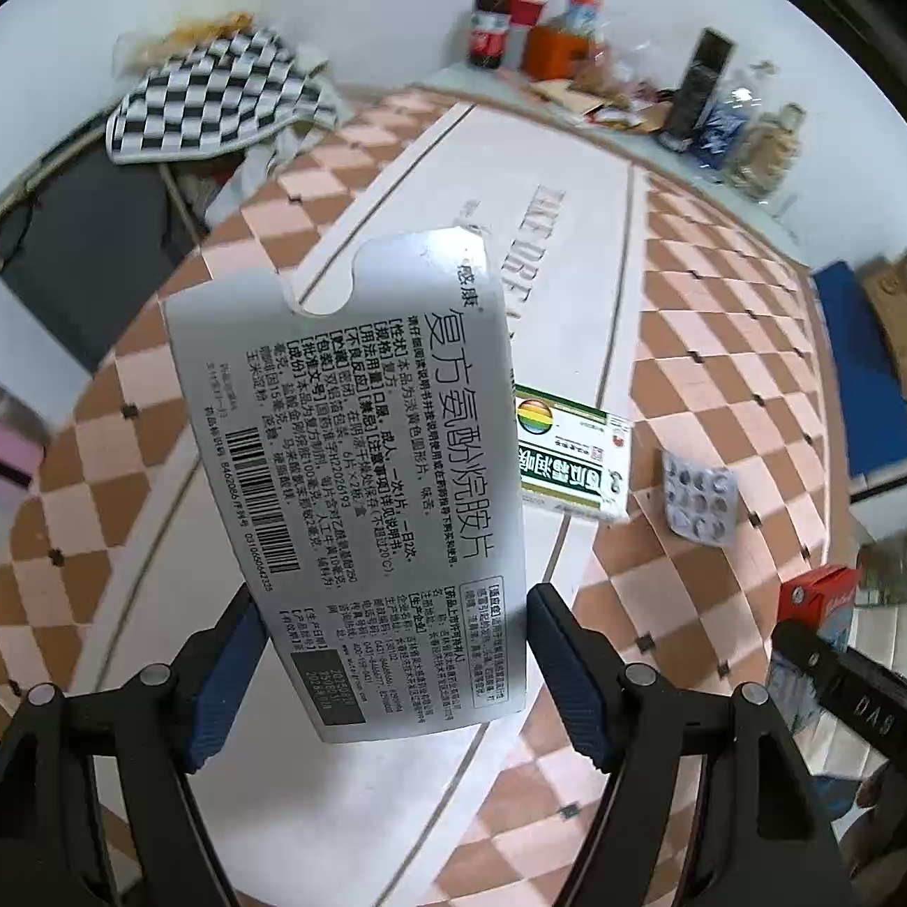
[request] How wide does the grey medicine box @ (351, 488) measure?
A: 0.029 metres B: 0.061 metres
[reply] B: 0.061 metres
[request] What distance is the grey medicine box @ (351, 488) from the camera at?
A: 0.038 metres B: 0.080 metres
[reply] B: 0.080 metres
